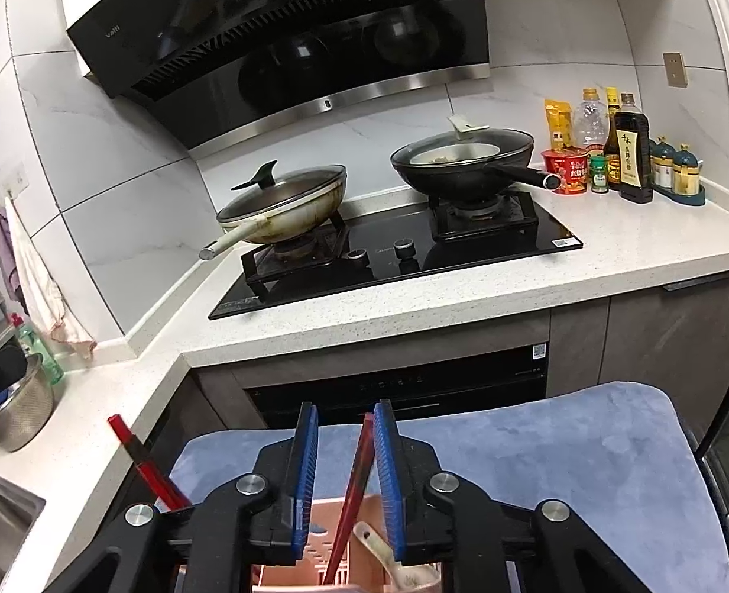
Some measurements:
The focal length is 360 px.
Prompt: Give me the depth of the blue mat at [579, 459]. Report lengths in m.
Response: about 0.316 m

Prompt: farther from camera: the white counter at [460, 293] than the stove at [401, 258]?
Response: no

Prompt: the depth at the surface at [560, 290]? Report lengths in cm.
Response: about 51.8 cm

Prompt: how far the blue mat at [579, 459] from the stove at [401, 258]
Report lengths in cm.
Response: about 47.6 cm

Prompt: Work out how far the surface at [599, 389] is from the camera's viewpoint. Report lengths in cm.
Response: about 38.5 cm

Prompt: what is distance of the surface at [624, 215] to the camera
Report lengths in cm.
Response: about 66.2 cm

